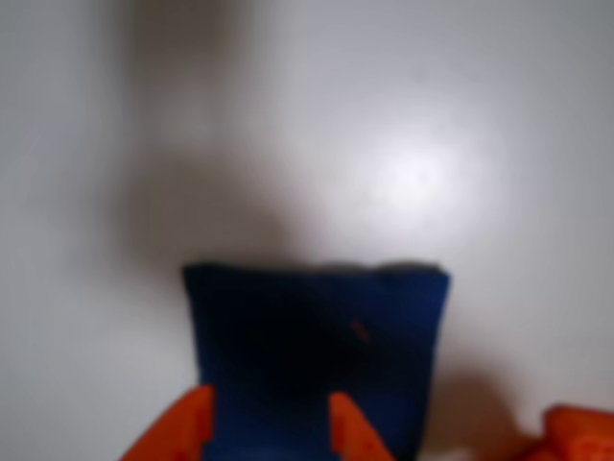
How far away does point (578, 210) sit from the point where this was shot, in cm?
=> 11.6 cm
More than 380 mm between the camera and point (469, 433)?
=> nope
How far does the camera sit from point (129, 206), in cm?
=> 13.1 cm
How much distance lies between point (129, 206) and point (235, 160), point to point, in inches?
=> 1.9 in
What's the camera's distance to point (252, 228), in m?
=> 0.130 m
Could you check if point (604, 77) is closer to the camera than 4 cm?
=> nope
